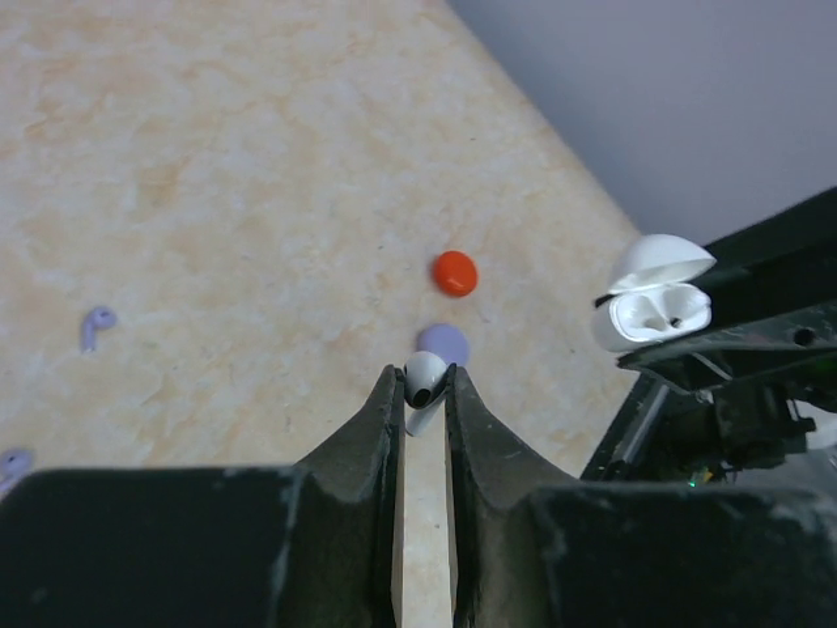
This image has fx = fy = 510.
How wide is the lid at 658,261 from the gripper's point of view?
20 mm

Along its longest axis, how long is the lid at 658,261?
37 mm

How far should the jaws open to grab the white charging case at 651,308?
41 mm

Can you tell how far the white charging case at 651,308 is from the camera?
201 mm

